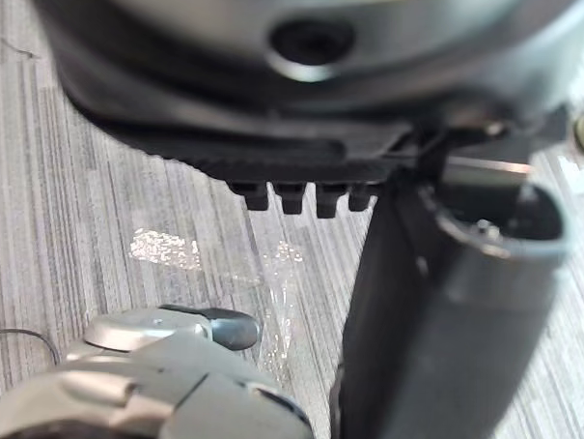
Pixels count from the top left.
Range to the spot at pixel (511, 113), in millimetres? 45
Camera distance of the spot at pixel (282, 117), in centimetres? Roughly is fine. 6
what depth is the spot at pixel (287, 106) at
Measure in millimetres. 62
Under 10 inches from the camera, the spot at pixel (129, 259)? no
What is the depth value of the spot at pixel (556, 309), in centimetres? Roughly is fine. 67
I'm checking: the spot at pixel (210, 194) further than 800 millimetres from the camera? no
